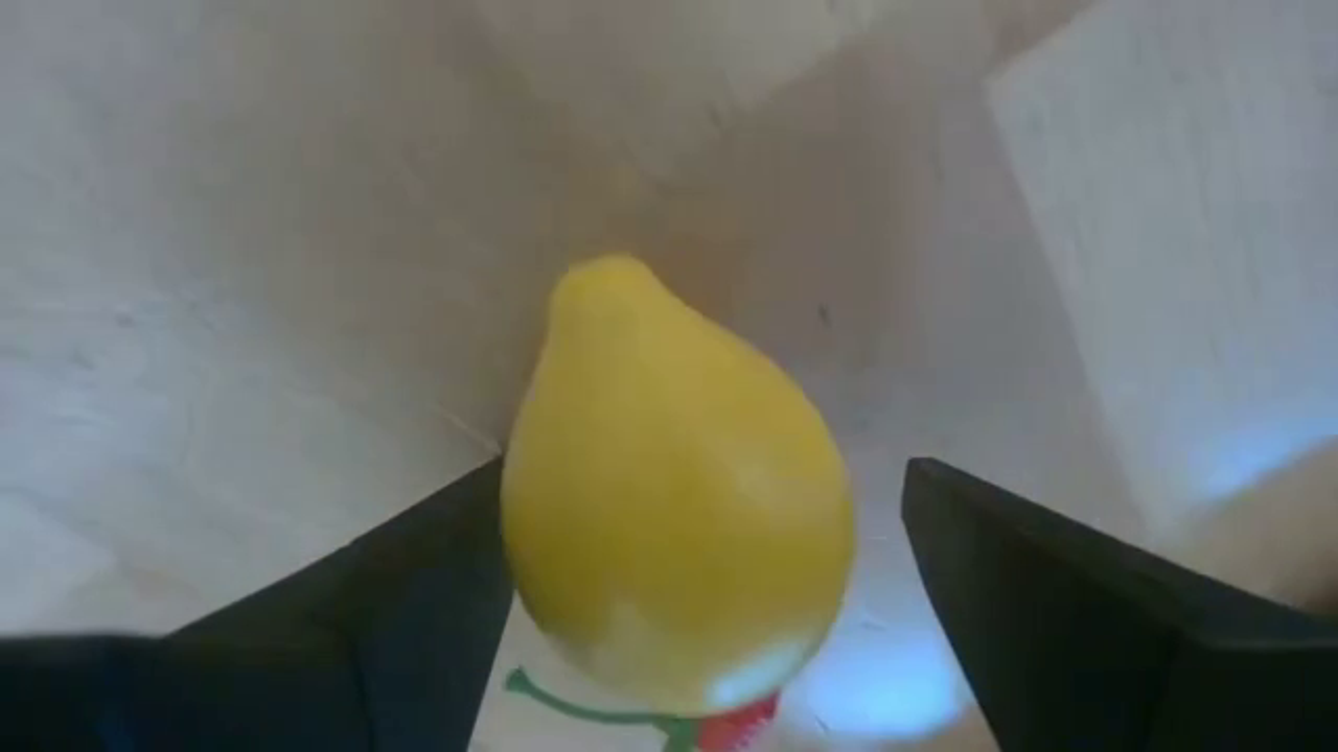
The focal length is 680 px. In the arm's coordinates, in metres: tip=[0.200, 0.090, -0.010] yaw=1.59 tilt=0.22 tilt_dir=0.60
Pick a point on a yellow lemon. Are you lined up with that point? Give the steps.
Yellow lemon: at (670, 502)
Going straight down, the gripper lands at: (733, 491)
Gap right in the image ~ -0.014 m
Gap up in the image ~ 0.023 m
Image right, in the arm's axes = (cos(yaw), sin(yaw)) = (cos(1.59), sin(1.59)) = (-0.019, 1.000)
Image up, in the arm's axes = (-sin(yaw), cos(yaw)) = (-1.000, -0.019)
Move = gap right * image right + gap up * image up = -0.014 * (-0.019, 1.000) + 0.023 * (-1.000, -0.019) = (-0.023, -0.014) m
New position = tip + move = (0.200, 0.090) + (-0.023, -0.014) = (0.177, 0.076) m
Distance to move = sqrt((-0.023)**2 + (-0.014)**2) = 0.027 m
Lined up (within 0.02 m)? 0.027 >= 0.02, so no
